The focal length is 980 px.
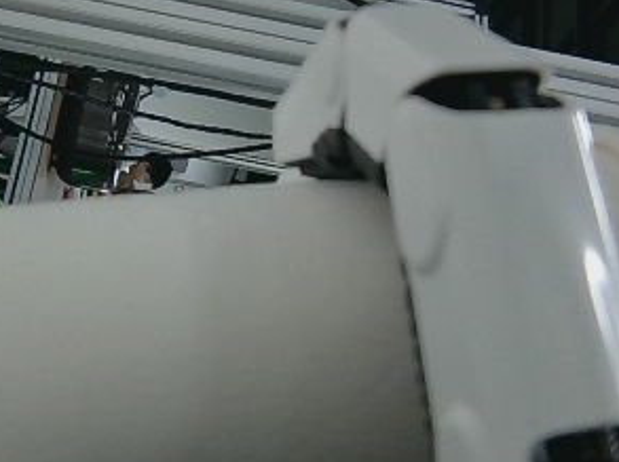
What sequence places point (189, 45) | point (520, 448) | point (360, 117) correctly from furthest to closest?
1. point (189, 45)
2. point (360, 117)
3. point (520, 448)

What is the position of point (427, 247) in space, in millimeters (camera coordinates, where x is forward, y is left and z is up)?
(87, -10, -1)

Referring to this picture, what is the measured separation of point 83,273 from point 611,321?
5.8 centimetres

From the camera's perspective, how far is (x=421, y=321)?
0.088 meters

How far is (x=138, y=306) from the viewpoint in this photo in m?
0.107

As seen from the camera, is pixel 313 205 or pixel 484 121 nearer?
pixel 484 121

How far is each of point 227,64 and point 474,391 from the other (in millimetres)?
548

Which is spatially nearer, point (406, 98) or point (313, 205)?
point (406, 98)

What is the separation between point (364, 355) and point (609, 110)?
23.23 inches

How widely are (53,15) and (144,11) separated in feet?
0.183

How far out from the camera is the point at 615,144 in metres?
0.107

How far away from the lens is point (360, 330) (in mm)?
105

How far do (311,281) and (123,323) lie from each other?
21mm

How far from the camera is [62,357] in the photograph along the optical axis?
4.14 inches

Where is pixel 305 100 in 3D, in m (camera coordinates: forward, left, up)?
(0.120, 0.001, 0.016)

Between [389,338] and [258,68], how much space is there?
0.526 metres

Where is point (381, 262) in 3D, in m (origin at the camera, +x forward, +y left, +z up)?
(0.109, -0.008, -0.003)

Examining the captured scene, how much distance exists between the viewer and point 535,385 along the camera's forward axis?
0.077 metres

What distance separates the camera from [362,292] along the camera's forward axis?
0.350 feet

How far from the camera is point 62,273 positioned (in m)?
0.111

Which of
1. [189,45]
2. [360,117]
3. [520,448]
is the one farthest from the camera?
[189,45]

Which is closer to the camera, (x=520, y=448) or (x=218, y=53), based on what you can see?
(x=520, y=448)

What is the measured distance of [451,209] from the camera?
86 millimetres
